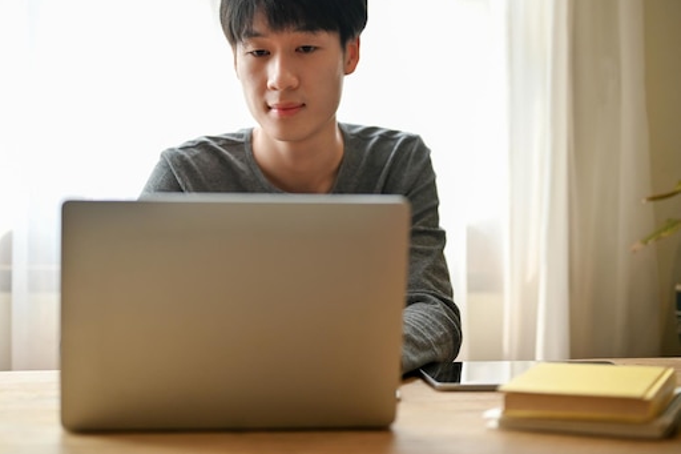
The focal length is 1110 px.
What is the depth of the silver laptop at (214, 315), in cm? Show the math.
Opposite edges: (60, 312), (402, 312)
Physical size ~ 30.8 cm
Size in pixels = 402 - 60 = 342 px
Distance = focal length * physical size / size in pixels = 1110 * 30.8 / 342 = 100.0 cm
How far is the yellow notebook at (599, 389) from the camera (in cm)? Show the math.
Opposite edges: (500, 388), (673, 393)
Physical size ~ 16.6 cm
Size in pixels = sqrt((673 - 500)**2 + (393 - 388)**2) = 173 px
Distance = focal length * physical size / size in pixels = 1110 * 16.6 / 173 = 106.5 cm
